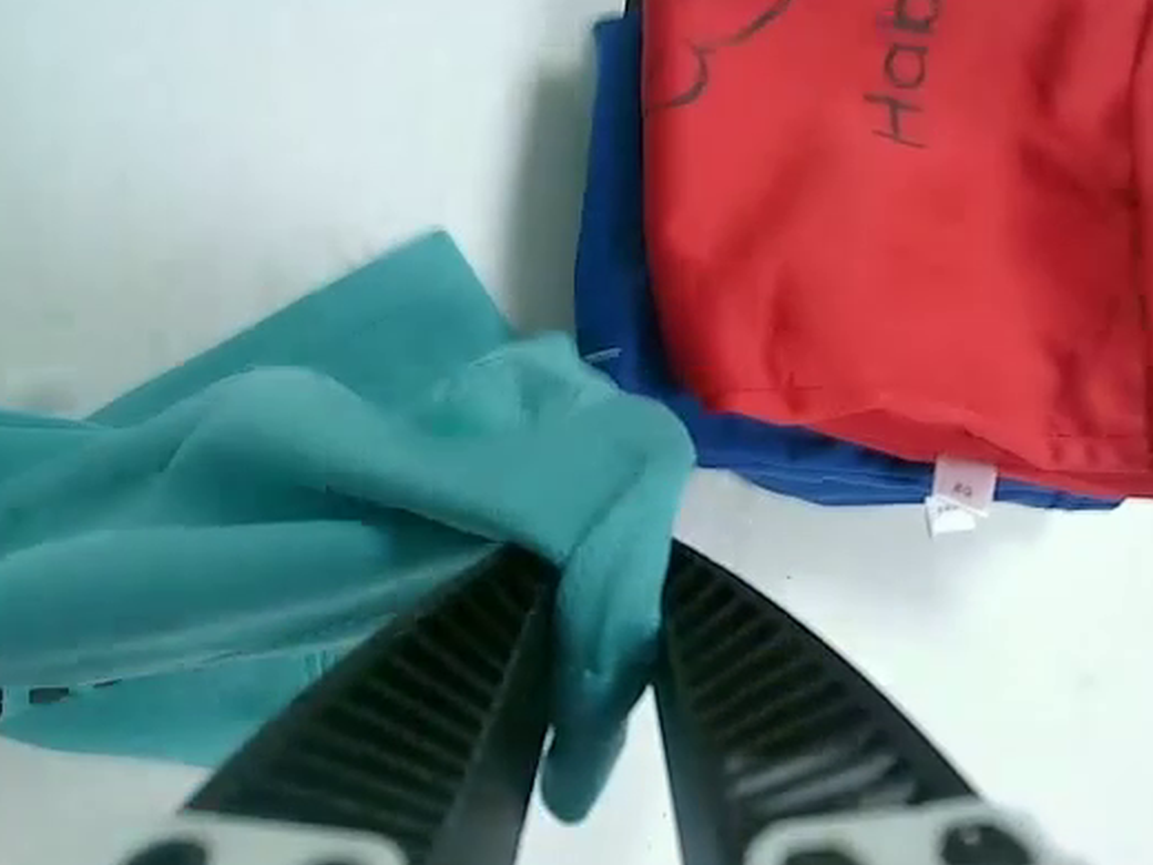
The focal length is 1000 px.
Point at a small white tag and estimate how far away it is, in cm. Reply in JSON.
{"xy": [963, 480], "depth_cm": 24.6}
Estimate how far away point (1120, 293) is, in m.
0.26
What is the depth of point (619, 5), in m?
0.33
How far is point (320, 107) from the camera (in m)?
0.30
